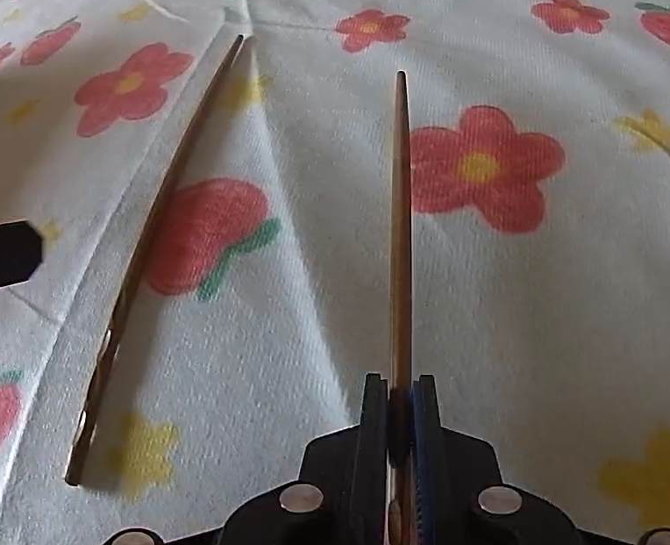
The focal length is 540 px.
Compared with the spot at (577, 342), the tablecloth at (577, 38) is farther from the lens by 2.7 inches.
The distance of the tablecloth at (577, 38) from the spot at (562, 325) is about 5.6 inches.
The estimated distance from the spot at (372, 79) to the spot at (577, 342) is 5.2 inches.
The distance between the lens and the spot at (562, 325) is 5.5 inches.
